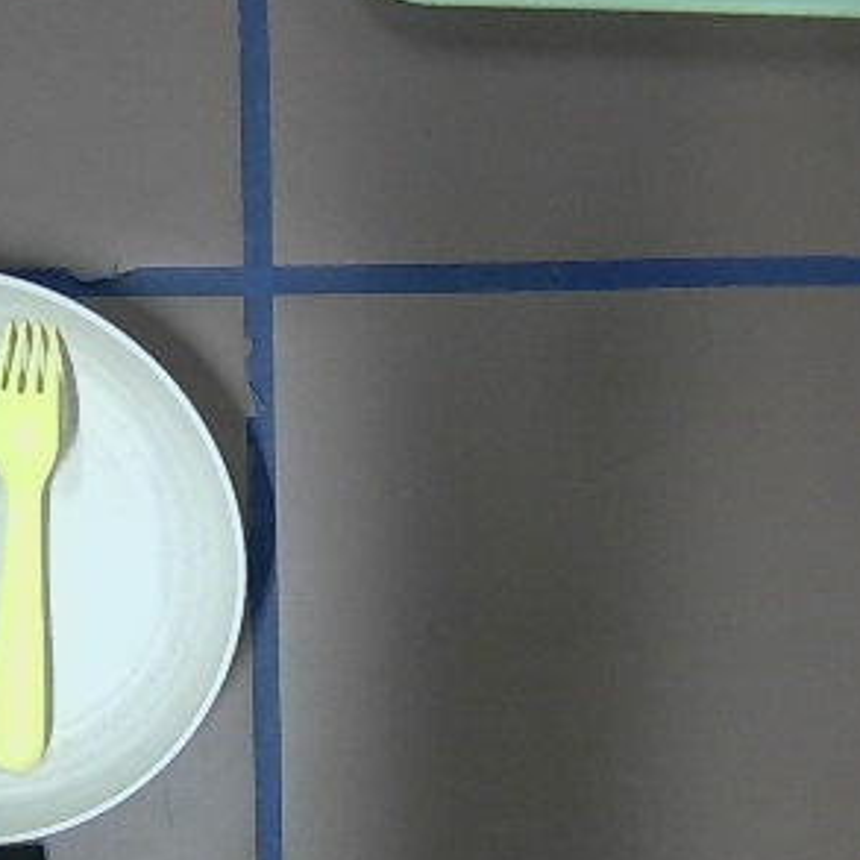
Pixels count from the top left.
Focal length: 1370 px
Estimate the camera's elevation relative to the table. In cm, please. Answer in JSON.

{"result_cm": 48}

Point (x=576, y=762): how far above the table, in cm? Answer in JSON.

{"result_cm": 0}

